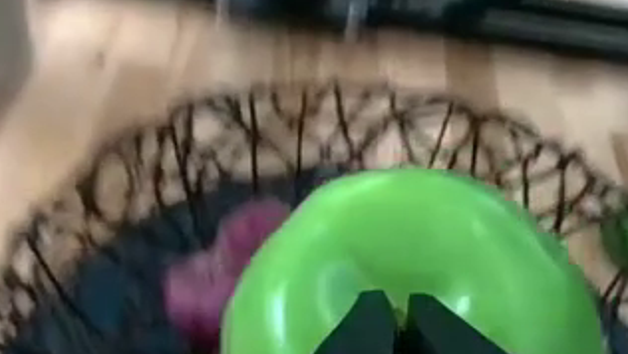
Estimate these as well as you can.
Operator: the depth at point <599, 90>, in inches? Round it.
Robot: 22
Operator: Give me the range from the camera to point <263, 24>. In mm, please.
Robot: 565
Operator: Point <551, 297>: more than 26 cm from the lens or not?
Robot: Nope
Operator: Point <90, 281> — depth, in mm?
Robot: 363
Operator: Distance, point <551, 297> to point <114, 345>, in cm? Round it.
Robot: 27
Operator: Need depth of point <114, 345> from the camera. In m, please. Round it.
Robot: 0.33
